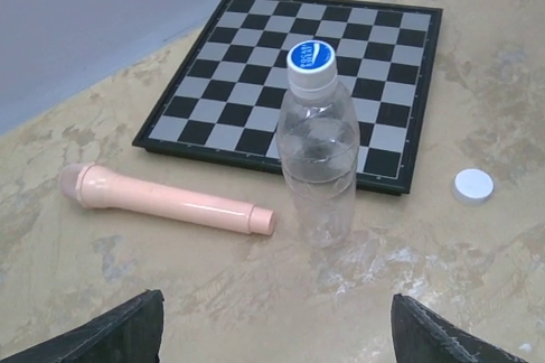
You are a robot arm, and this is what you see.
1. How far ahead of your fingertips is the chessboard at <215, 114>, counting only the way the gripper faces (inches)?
In the gripper's forward direction, the gap from the tips to the chessboard measures 14.3 in.
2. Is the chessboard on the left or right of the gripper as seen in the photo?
For alignment with the chessboard, the direction of travel is left.
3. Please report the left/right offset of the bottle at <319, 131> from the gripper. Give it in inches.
To line the gripper up with the bottle at <319, 131>, it needs to move 0.9 in right.
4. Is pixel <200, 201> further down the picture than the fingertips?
No.
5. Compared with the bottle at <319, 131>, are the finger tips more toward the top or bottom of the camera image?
The finger tips are nearer the bottom of the camera image than the bottle at <319, 131>.
